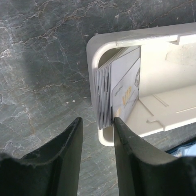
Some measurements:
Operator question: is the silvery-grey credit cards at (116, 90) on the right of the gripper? yes
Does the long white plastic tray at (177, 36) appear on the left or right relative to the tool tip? right
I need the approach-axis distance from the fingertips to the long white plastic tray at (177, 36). about 42 mm
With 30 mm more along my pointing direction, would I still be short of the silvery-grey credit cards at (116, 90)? no
